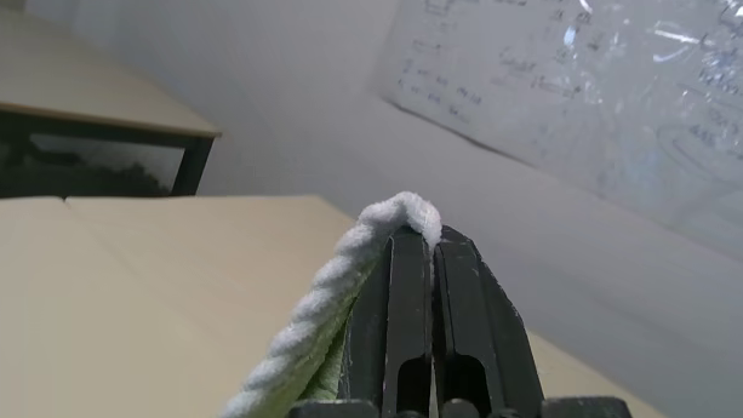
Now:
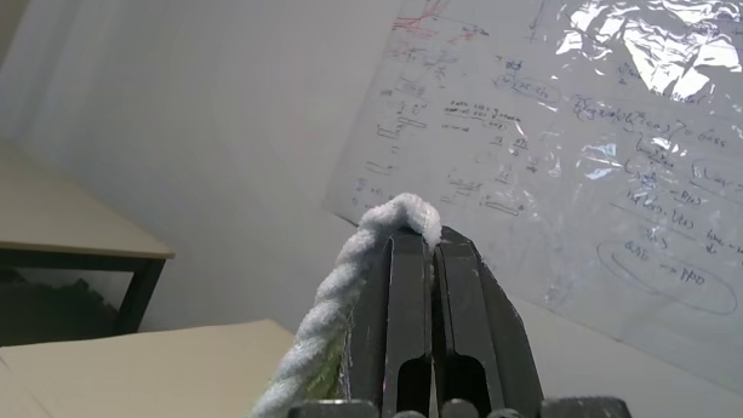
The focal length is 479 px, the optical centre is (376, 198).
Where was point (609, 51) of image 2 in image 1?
out of view
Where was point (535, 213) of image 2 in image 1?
[592, 96]
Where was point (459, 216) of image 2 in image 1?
[510, 99]
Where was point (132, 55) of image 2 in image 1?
out of view
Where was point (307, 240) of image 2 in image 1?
[351, 124]
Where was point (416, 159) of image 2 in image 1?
[467, 37]
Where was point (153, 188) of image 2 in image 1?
[197, 73]
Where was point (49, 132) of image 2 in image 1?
[93, 18]
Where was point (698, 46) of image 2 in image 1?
out of view
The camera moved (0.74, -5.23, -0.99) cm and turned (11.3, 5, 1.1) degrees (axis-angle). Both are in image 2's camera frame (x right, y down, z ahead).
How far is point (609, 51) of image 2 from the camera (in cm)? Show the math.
In image 1: out of view, so can't triangulate
Depth by eye ≈ 99.6 cm
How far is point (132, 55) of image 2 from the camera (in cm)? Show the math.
In image 1: out of view, so can't triangulate
Depth by eye ≈ 157.7 cm
